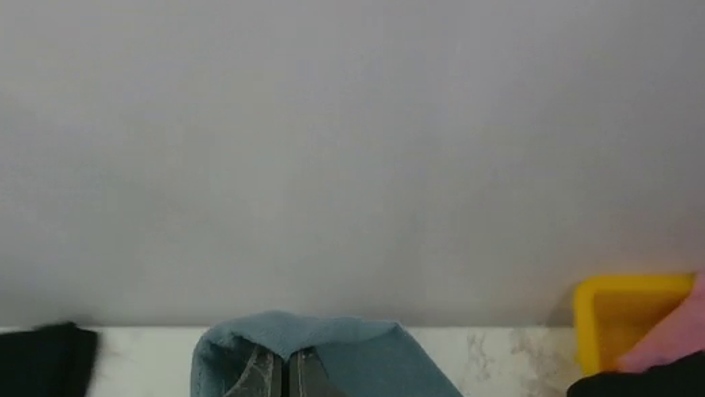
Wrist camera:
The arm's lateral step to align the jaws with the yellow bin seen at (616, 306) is 25.3 cm right.
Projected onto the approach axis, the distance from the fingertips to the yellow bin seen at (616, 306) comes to 16.4 cm.
